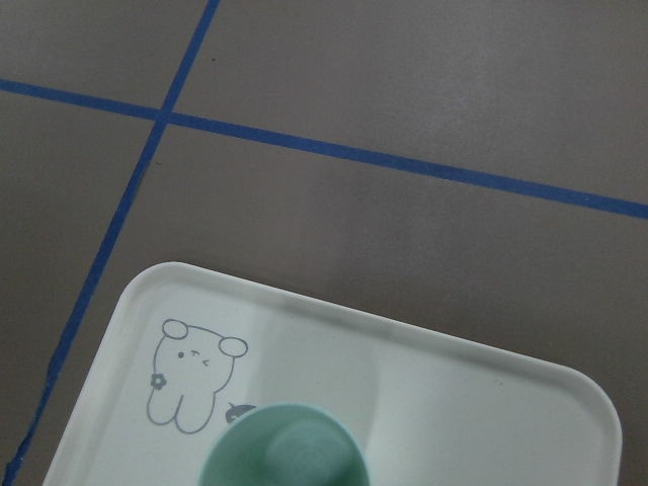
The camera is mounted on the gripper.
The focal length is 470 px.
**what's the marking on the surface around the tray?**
Crossing blue lines

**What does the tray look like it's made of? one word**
Plastic

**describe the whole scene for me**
A white tray with rounded corners sits on a grey-brown surface crossed by blue lines. A pale green round object, like a cup or bowl, is on the tray at the bottom edge of the view. There's a cartoon animal drawn on the tray to its left.

**i need the depth for point <444, 133>
In inches, please. Digits only.**
14.0

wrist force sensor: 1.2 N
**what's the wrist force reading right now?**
The wrist force sensor reads 1.2 N.

